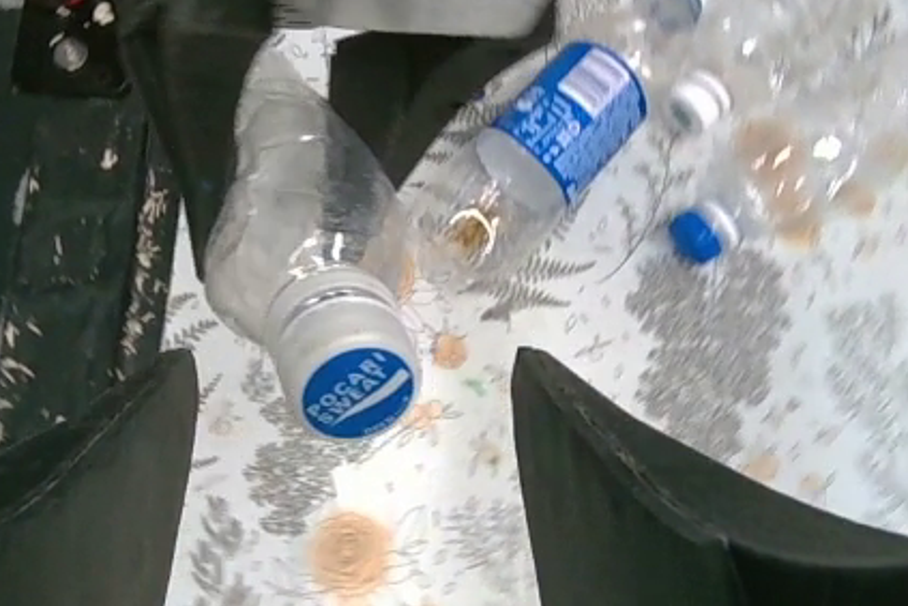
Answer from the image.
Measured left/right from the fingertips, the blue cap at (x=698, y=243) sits 17.7 cm right.
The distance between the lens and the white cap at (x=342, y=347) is 17.3 cm.
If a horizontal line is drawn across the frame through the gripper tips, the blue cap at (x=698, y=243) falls above it.
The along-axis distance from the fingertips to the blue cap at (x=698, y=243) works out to 21.1 cm.
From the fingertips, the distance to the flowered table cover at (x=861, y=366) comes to 41.1 cm.
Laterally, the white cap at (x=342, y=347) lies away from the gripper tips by 0.3 cm left.
